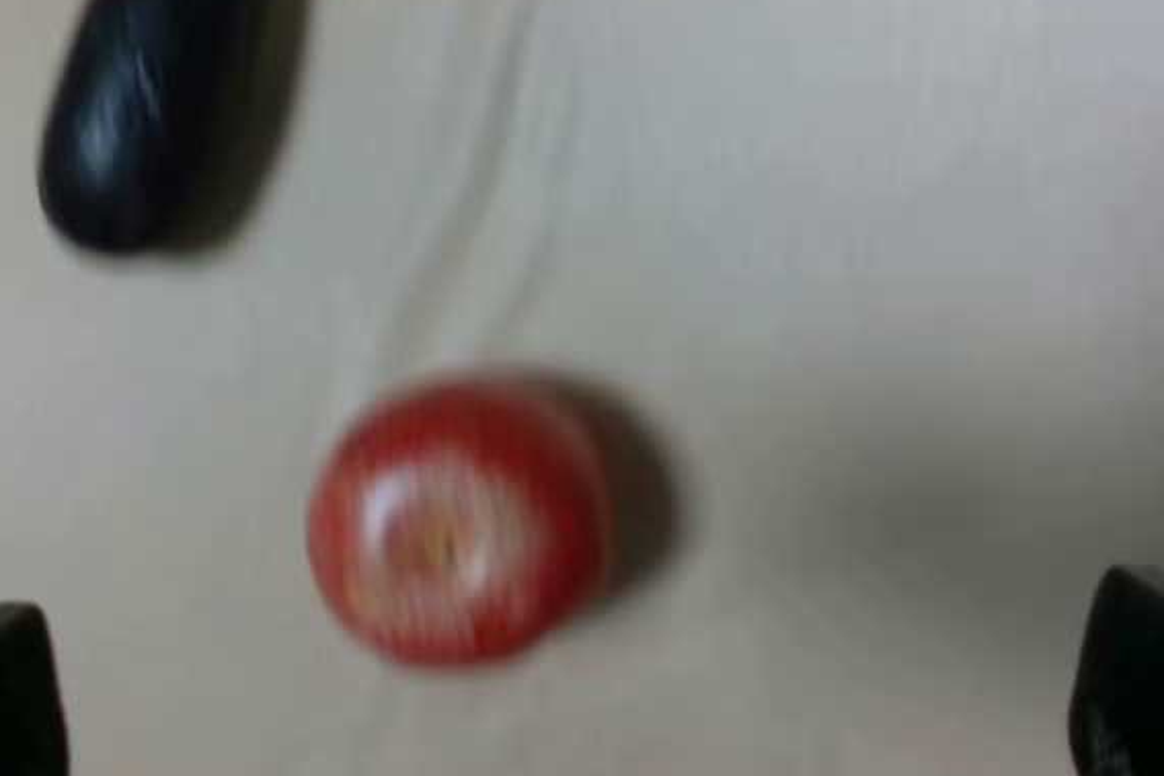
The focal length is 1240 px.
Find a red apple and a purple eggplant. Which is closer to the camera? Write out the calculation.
Red apple: pixel (456, 522), depth ≈ 27.4 cm
Purple eggplant: pixel (161, 70), depth ≈ 31.1 cm
Compare the depths: 27.4 < 31.1
Closer to the camera: red apple
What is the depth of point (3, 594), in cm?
36.9
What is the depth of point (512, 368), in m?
0.342
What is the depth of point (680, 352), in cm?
33.6
